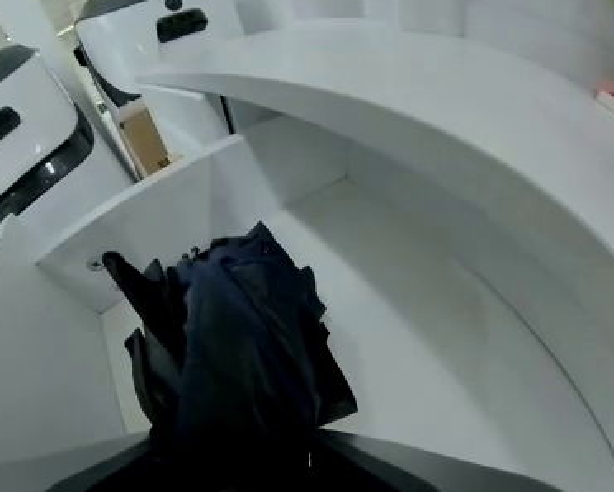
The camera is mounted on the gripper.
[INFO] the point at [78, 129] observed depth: 0.487 m.
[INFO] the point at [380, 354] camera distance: 0.164 m.
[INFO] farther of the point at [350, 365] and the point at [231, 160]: The point at [231, 160].
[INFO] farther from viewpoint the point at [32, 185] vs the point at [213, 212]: The point at [32, 185].
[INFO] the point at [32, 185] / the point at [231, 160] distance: 0.617 m.
